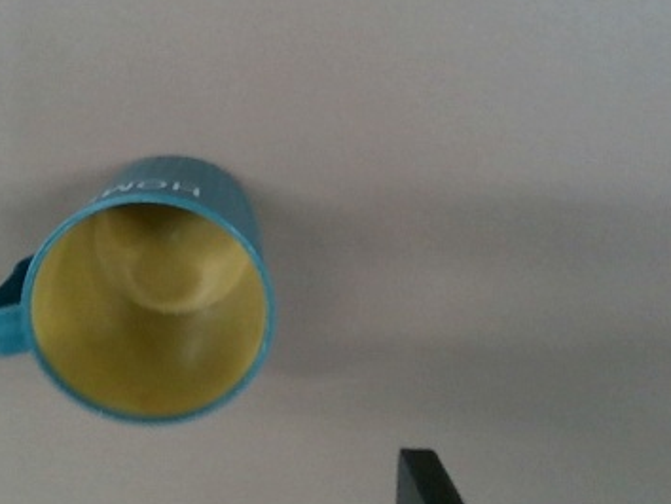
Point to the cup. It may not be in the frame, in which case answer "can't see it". <148, 309>
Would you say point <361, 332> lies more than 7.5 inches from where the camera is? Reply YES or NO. YES
